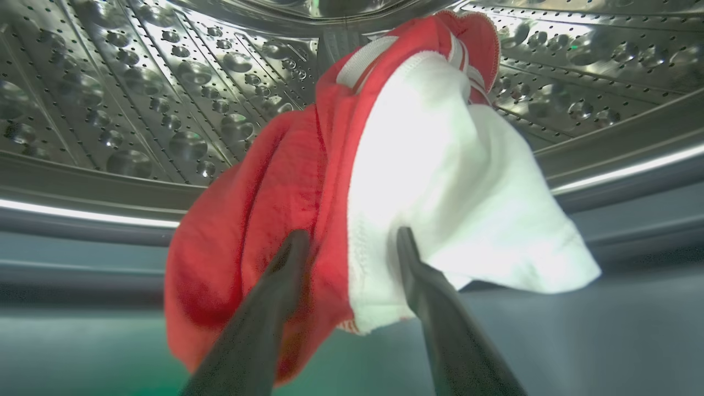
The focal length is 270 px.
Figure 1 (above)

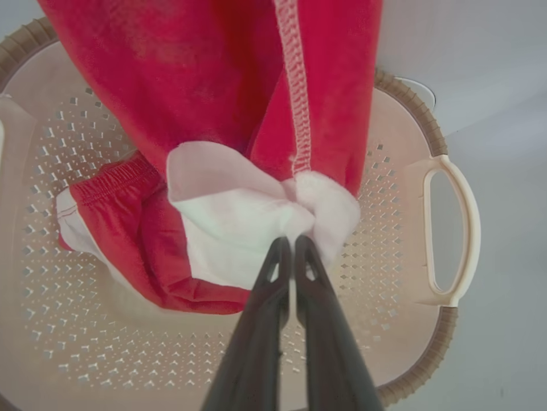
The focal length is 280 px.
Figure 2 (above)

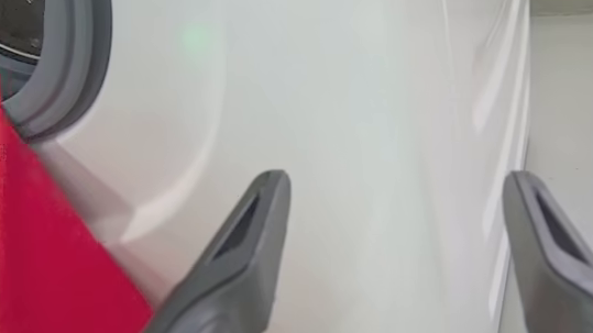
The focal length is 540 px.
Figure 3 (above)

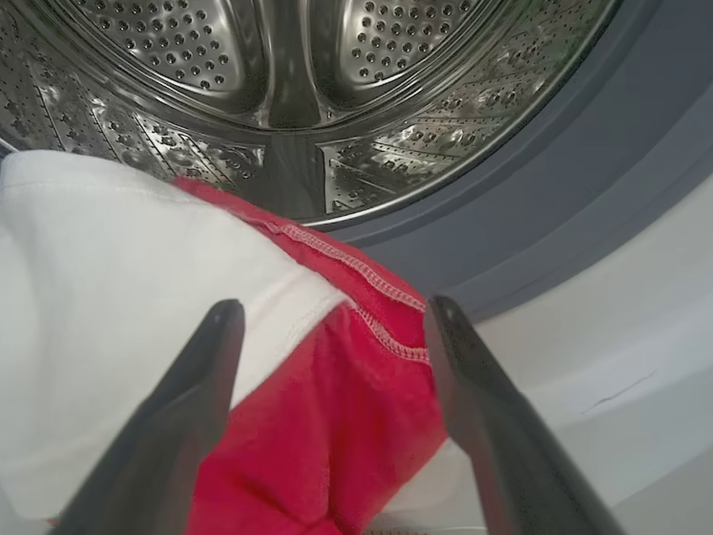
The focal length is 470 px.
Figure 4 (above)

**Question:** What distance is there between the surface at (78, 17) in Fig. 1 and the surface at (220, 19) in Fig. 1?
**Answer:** 114mm.

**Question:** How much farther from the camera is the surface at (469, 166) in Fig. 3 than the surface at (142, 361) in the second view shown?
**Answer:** 119mm.

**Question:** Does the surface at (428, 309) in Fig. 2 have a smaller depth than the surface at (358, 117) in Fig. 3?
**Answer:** Yes.

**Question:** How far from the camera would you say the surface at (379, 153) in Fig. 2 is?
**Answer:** 211mm.

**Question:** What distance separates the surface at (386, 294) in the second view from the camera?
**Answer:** 192mm.

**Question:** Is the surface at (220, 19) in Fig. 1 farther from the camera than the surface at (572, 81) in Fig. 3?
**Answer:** No.

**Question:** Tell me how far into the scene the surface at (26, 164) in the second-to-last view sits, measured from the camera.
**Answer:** 312mm.

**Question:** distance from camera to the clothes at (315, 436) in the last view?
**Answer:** 176mm.

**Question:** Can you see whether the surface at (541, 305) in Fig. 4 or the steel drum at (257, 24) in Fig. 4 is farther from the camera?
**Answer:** The steel drum at (257, 24) in Fig. 4.

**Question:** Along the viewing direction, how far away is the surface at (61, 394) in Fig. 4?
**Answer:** 140mm.

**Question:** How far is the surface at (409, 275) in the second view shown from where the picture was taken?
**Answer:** 182mm.

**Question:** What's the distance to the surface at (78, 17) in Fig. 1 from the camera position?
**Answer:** 201mm.

